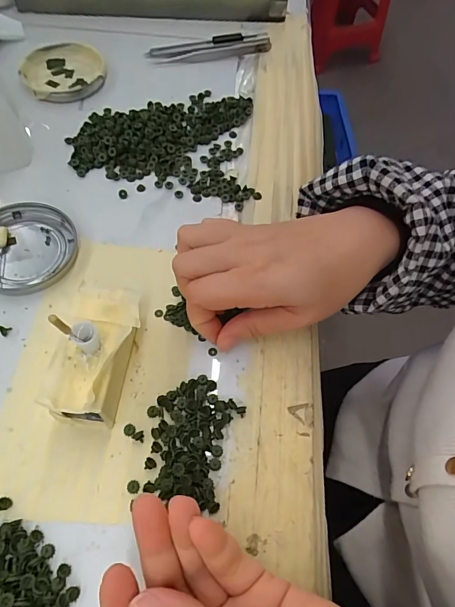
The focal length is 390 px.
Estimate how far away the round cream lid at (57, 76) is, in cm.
38.6
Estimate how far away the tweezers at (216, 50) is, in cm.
41.3
